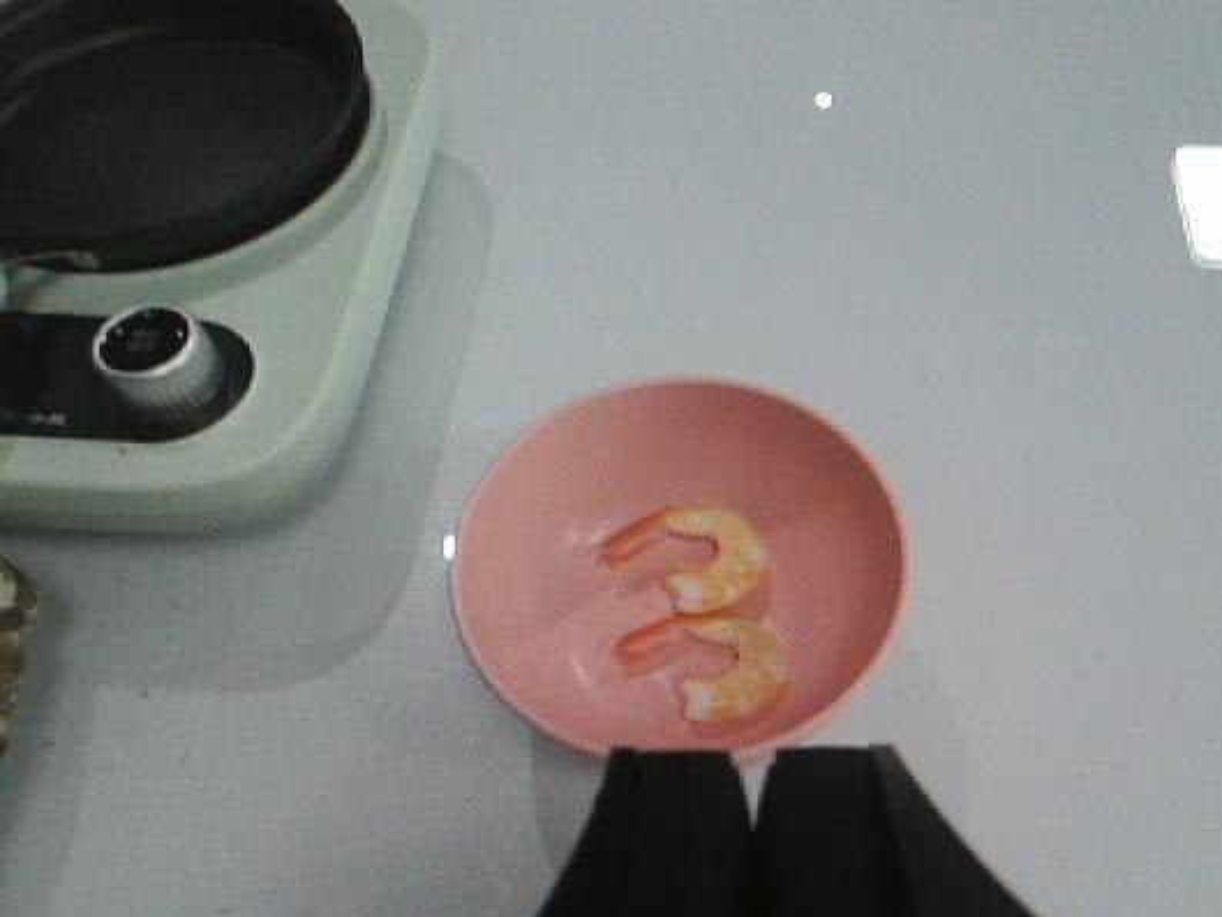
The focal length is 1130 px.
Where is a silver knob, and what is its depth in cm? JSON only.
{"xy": [155, 356], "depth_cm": 34.5}
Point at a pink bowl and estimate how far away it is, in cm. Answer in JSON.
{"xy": [541, 610], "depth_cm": 36.8}
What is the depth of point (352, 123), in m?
0.42
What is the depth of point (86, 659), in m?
0.38
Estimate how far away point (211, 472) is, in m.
0.35
